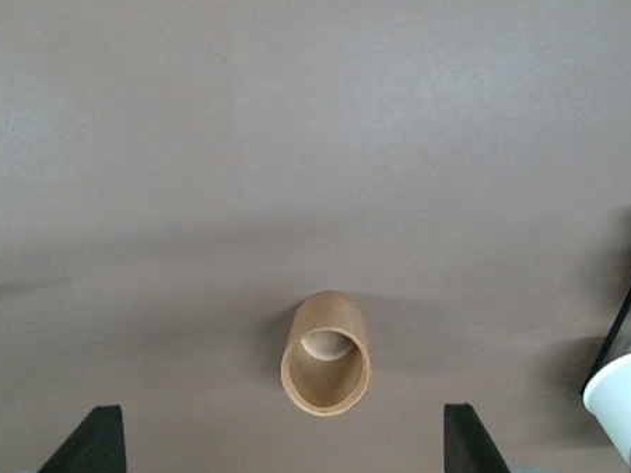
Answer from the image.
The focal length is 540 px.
* **fingertips → the tan brown cylindrical cup at pixel (325, 353):** 43.5cm
